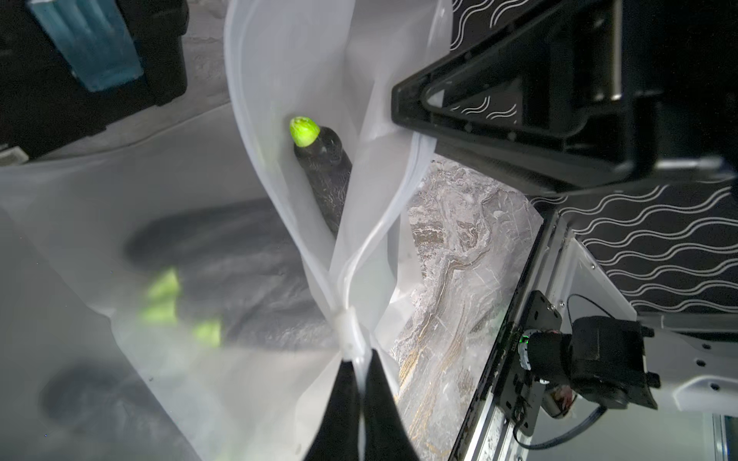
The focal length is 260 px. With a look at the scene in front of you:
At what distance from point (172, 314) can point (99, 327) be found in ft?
0.168

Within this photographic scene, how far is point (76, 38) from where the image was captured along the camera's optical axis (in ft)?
0.599

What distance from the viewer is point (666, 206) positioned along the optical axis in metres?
0.444

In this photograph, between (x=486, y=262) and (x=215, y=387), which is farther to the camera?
(x=486, y=262)

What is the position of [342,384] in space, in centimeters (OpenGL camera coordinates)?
(-0.6, -4.5, -7.4)

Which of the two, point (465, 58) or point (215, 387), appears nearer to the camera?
point (465, 58)

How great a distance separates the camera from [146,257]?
0.246 metres

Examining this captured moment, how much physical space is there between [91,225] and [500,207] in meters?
0.570

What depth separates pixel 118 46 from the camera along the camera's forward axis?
20.4cm

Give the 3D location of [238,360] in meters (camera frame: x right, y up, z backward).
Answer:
(-0.123, -0.131, -0.253)

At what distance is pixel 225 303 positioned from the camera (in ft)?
0.859

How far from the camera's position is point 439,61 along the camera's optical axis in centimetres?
11.3

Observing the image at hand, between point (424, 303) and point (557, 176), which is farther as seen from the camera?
point (424, 303)

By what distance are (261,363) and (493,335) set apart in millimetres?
332

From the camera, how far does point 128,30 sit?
20.2 cm

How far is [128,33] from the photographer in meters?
0.203

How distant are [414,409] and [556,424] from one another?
252 millimetres

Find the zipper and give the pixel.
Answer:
(346, 327)
